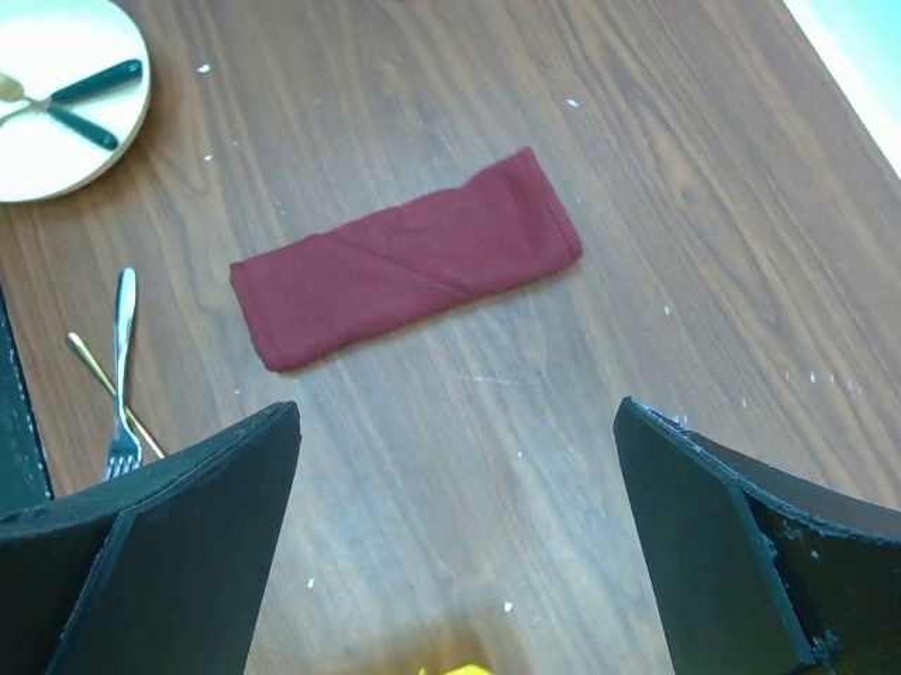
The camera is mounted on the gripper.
1. What's the left-right separation from the fingertips to the dark red soft cloth napkin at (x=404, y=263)? Roughly is fine. Say it as you would aloud.
Left by four centimetres.
2. how far forward along the gripper's axis is the dark red soft cloth napkin relative to the finger tips
Roughly is fine. Say it as you would aloud.
Twenty-three centimetres.
3. Is the silver fork at (x=123, y=457) on the left or right of the gripper as seen in the photo?
Left.
4. What is the remaining forward travel for the fingers to reach the silver fork at (x=123, y=457)? Roughly is fine. Say it as you would aloud.
Twelve centimetres.
